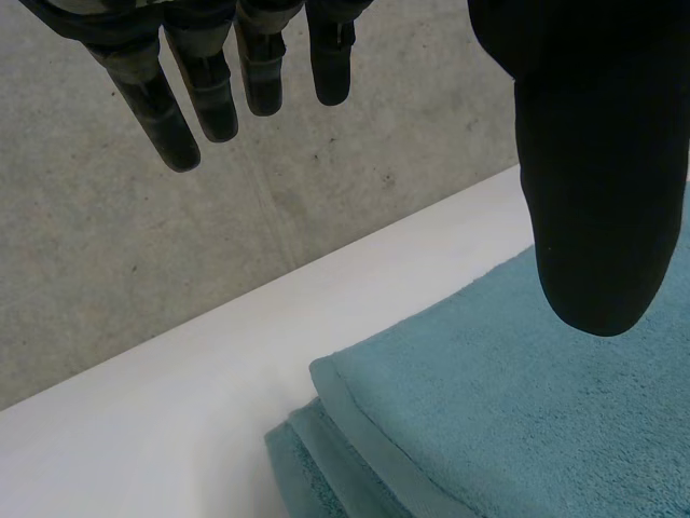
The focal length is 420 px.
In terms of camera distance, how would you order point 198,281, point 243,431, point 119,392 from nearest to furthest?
point 243,431, point 119,392, point 198,281

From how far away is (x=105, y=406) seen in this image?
44.6cm

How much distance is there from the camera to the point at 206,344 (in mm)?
520

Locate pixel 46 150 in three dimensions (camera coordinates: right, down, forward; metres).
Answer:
(-0.369, -0.138, 0.517)

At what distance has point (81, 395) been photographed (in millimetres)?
492

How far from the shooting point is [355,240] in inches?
28.11

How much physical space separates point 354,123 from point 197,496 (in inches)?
22.16

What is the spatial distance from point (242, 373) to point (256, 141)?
0.350 meters

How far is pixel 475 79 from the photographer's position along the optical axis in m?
0.779

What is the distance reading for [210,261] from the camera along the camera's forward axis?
0.619 meters

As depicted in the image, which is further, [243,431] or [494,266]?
[494,266]

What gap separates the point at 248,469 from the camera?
32.6cm

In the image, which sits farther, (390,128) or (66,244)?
(390,128)

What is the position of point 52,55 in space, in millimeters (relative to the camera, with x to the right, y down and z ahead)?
(-356, -251, 508)

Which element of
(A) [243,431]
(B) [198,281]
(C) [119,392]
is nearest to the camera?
(A) [243,431]

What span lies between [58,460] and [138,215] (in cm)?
31.0

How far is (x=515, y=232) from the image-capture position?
59.1 centimetres

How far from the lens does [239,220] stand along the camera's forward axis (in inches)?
24.78

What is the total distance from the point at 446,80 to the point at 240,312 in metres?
0.539

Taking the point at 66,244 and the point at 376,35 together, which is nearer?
the point at 66,244

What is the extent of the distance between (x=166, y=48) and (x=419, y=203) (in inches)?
18.10

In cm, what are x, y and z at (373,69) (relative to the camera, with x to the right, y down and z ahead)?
(4.5, -31.6, 69.0)

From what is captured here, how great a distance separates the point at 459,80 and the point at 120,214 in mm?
608
